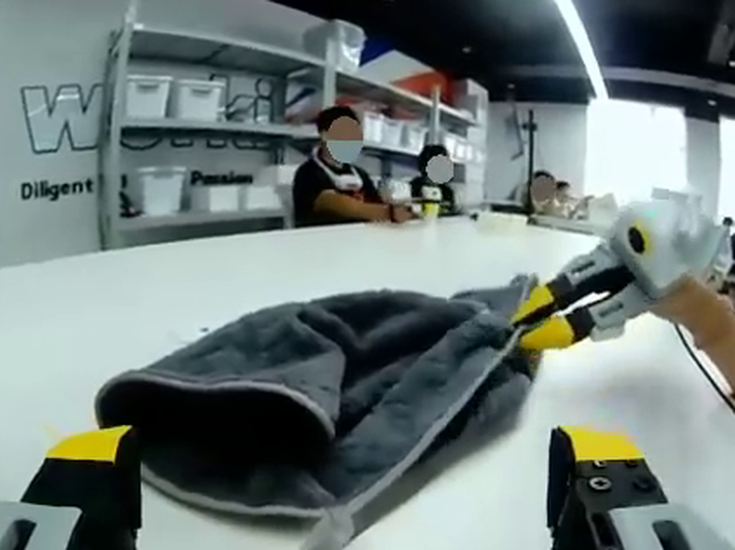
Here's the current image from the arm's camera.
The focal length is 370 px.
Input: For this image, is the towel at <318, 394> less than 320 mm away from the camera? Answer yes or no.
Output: yes
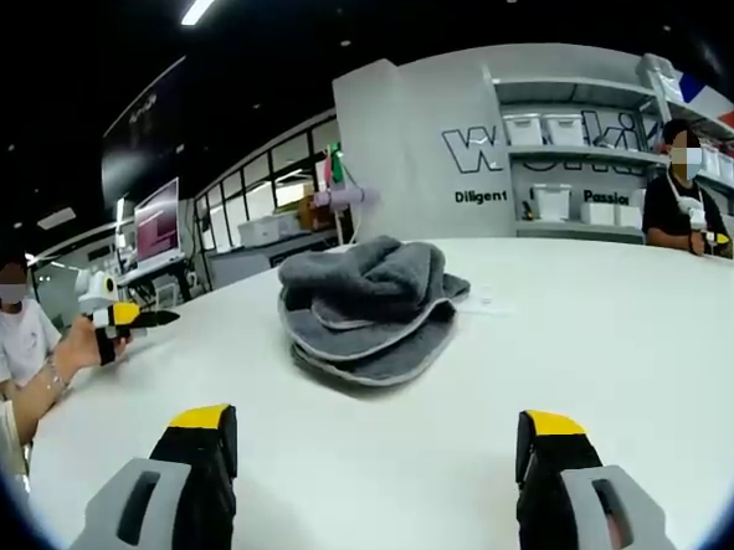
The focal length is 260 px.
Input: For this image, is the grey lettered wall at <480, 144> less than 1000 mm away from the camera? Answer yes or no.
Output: no
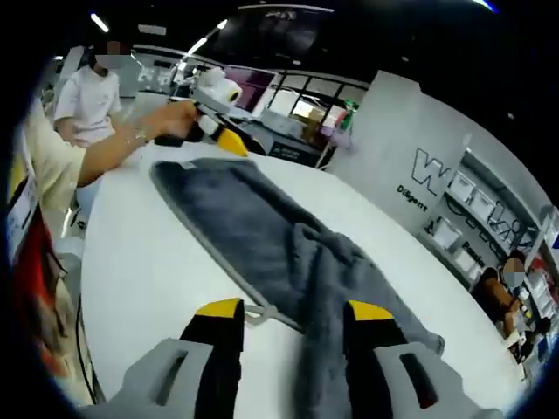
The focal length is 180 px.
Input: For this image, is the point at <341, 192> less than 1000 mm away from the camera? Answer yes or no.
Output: yes
